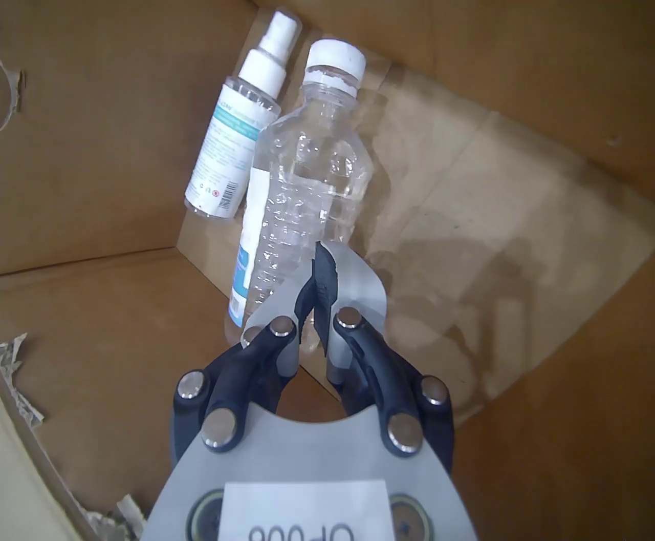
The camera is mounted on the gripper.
Q1. In three-dimensional space, how far apart are the spot at pixel (341, 306) and the spot at pixel (398, 421)? Report lengths in cm. Round it.
A1. about 4 cm

Q2. What's the range from the camera to the spot at pixel (406, 205)? Report lengths in cm. Round it.
A2. about 17 cm

Q3. Let me know the depth of the spot at pixel (450, 164). Report lengths in cm. Round it.
A3. about 16 cm

Q4. Which sits closer to the camera, the spot at pixel (497, 214) or the spot at pixel (398, 421), in this frame?
A4. the spot at pixel (398, 421)

